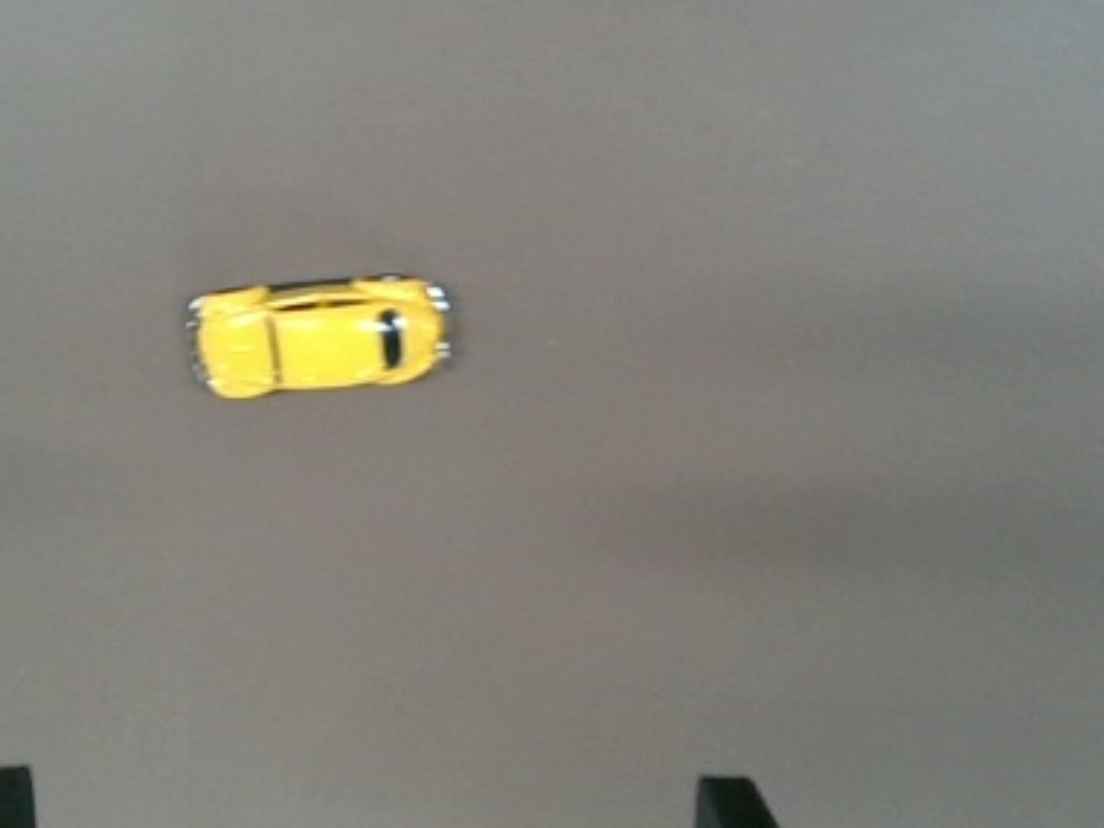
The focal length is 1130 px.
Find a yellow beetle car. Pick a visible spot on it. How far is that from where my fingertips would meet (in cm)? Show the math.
Where the fingertips would meet: at (374, 800), depth ≈ 16.4 cm
Yellow beetle car: at (309, 335), depth ≈ 46.8 cm
Ahead = object depth − fingertip depth = 46.8 − 16.4 = 30.4 cm
Right of the fingertips ≈ -4.7 cm
Down from the fingertips ≈ -8.3 cm
Straight-line distance = √(ahead² + right² + down²) = √(30.4² + (-4.7)² + (-8.3)²) = 31.9 cm
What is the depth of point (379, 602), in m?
0.537
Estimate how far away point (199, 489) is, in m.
0.523
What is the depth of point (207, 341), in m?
0.482
